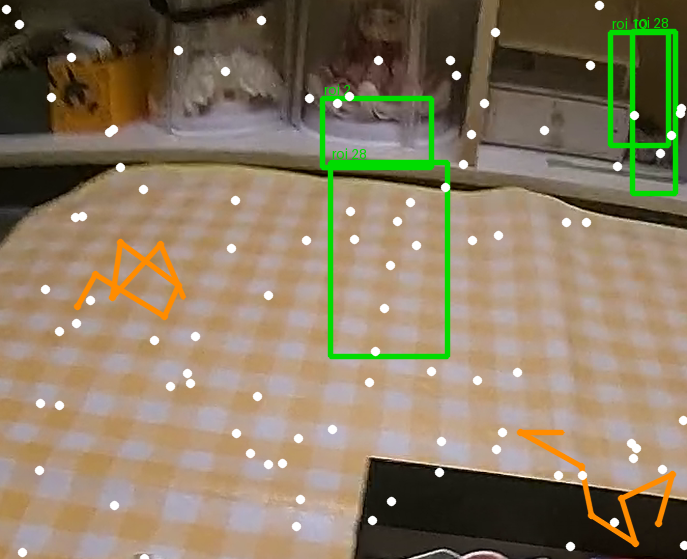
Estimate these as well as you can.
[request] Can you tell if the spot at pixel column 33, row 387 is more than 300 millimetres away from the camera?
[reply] yes
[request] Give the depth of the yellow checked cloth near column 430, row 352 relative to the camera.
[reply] The camera is separated from the yellow checked cloth near column 430, row 352 by 564 millimetres.
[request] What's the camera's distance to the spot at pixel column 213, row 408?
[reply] The spot at pixel column 213, row 408 sits 495 millimetres from the camera.
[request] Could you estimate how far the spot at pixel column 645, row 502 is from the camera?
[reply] The range from the camera to the spot at pixel column 645, row 502 is 364 millimetres.
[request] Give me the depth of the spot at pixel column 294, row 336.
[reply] The camera sees the spot at pixel column 294, row 336 at a depth of 568 millimetres.
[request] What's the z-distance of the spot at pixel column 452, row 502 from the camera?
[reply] The depth of the spot at pixel column 452, row 502 is 379 millimetres.
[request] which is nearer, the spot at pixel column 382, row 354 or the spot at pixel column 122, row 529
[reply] Measured from the camera, the closer of the spot at pixel column 382, row 354 and the spot at pixel column 122, row 529 is the spot at pixel column 122, row 529.
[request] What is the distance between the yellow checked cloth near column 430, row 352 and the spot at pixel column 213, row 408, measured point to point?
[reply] Straight-line distance, the yellow checked cloth near column 430, row 352 to the spot at pixel column 213, row 408: 166 millimetres.
